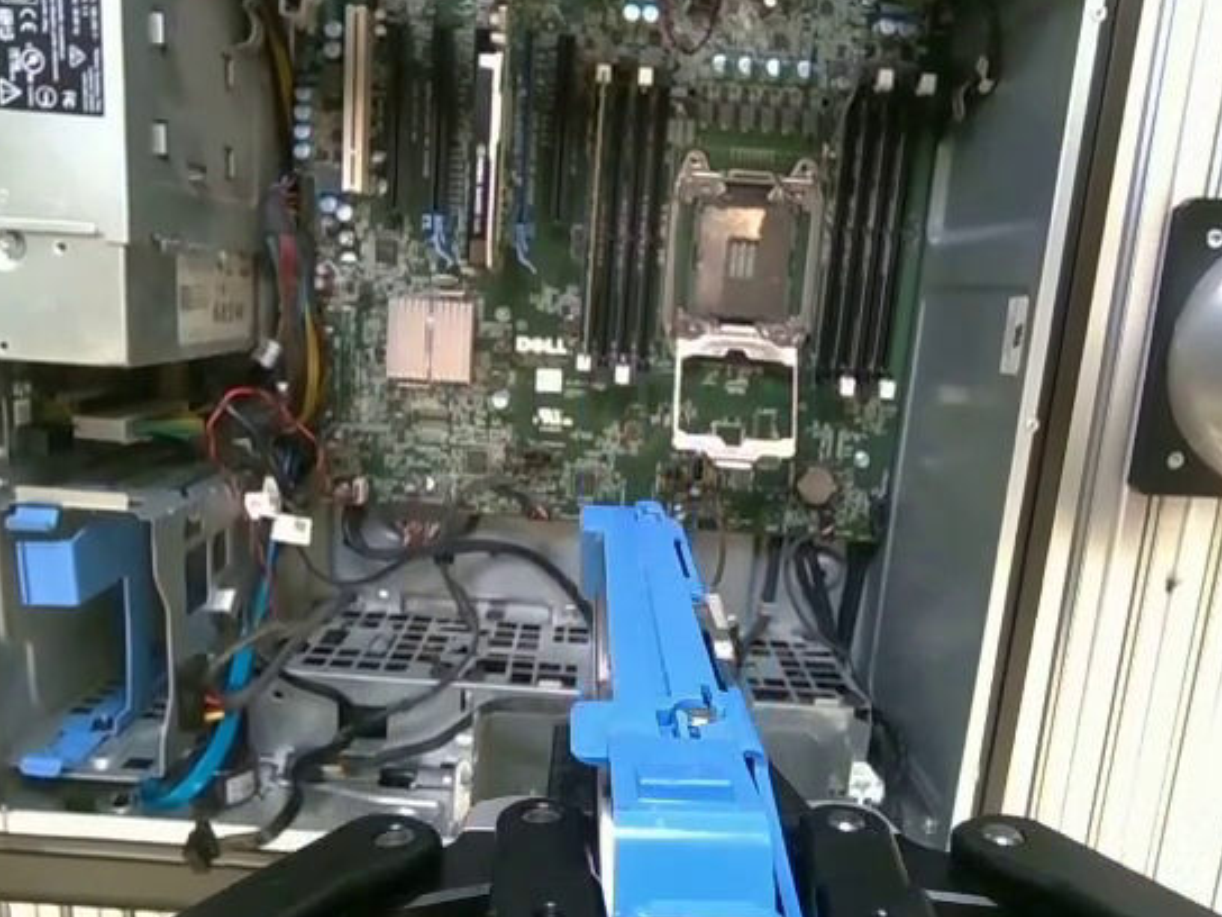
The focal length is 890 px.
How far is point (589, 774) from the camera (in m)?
0.128
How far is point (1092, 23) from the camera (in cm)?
31.0
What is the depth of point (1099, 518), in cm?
52.3
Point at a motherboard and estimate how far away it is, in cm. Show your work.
Pixel: (612, 176)
Edges: (306, 201), (920, 239)
Span in pixels = sqrt((920 - 306)**2 + (239 - 201)**2) = 615 px
Real span ~ 32.1 cm
Depth = focal length * real span / span in pixels = 890 * 32.1 / 615 = 46.5 cm
